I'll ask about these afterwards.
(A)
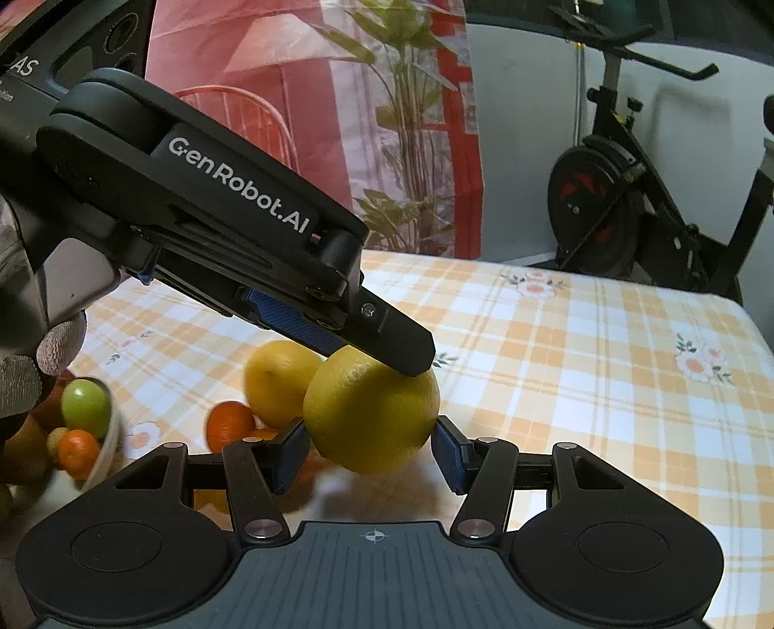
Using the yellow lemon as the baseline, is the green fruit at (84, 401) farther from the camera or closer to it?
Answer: Farther
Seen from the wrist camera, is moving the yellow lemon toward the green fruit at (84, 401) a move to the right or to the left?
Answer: Left
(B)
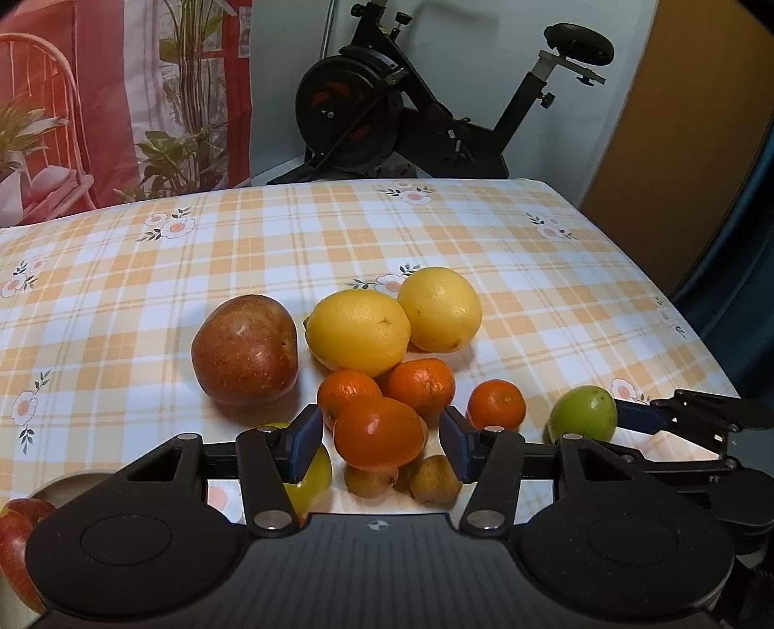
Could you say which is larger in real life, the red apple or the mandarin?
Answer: The red apple
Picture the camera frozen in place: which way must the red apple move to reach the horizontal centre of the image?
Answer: Right
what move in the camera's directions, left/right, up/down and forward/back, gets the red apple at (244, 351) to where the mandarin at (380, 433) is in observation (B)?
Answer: Right by 7.0 centimeters / down by 3.5 centimeters / back by 2.2 centimeters
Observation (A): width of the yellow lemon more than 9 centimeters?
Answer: No
